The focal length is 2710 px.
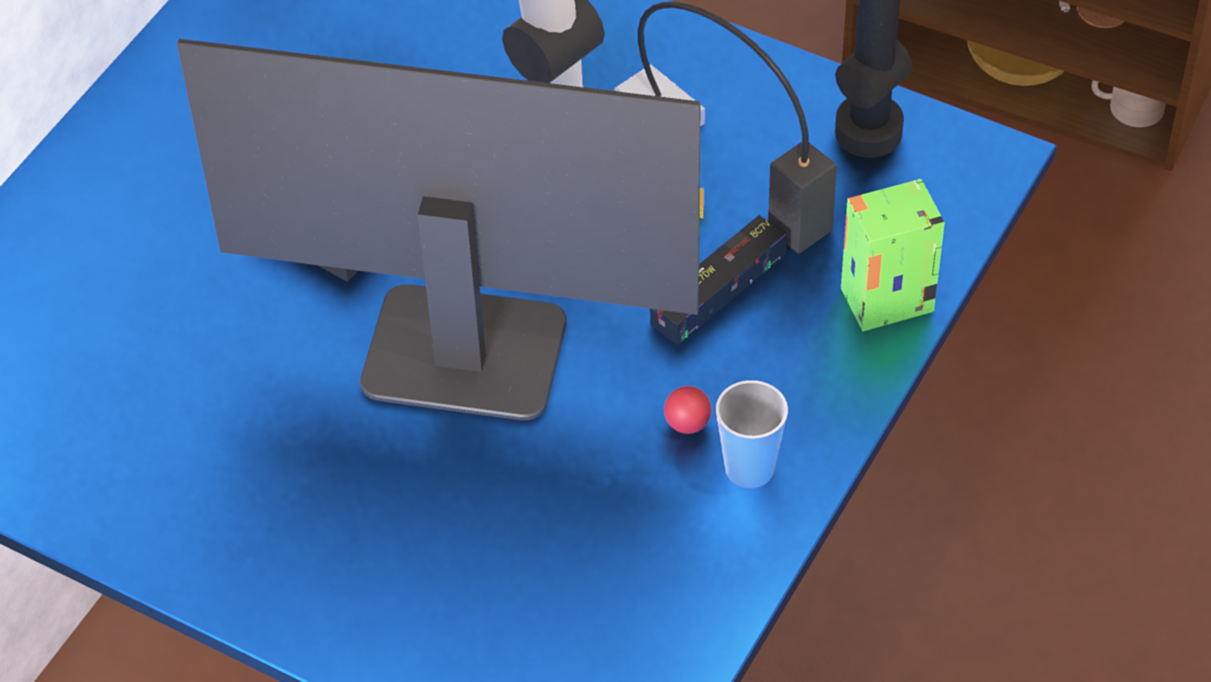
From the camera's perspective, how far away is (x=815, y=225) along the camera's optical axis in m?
3.229

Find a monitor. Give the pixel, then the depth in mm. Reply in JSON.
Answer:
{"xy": [451, 205], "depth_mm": 2938}

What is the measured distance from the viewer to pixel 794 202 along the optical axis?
318.3 centimetres

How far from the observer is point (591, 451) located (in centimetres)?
307.7

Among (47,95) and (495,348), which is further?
(47,95)

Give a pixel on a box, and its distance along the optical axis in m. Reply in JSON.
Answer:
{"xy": [892, 254], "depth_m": 3.076}

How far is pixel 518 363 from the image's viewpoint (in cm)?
314.4

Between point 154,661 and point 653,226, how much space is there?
54.36 inches

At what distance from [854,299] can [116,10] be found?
3.333 feet

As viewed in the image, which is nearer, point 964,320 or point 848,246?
point 848,246

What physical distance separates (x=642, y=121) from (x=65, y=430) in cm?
80.4

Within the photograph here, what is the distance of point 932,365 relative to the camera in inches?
167.07

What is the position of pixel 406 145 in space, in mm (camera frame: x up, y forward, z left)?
(208, 2886, 212)

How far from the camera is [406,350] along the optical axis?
3158mm

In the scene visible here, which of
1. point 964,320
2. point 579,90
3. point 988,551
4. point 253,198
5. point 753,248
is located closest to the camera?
point 579,90

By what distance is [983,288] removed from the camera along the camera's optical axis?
4.336 m

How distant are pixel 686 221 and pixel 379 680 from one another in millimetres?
590

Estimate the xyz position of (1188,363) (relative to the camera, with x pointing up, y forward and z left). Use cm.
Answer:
(-3.4, 423.6, -91.1)

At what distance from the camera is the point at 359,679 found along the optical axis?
2.899 metres
